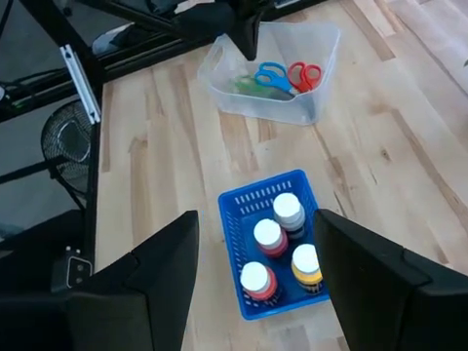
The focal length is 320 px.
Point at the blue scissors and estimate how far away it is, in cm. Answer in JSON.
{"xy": [270, 77], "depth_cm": 54.9}
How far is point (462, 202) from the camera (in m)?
0.378
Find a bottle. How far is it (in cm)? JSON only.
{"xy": [290, 215], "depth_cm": 32.3}
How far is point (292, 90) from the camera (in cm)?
52.8
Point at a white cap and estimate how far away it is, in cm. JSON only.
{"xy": [305, 254], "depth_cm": 29.8}
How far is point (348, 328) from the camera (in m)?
0.090
